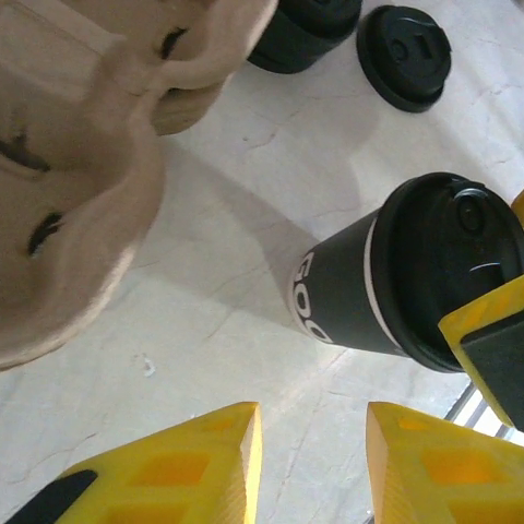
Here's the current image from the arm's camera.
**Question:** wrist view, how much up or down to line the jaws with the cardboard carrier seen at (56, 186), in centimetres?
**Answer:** up 2.5

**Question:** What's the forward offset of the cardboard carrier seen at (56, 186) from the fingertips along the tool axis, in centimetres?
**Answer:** 10.0

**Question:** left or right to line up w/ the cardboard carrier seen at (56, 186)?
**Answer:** left

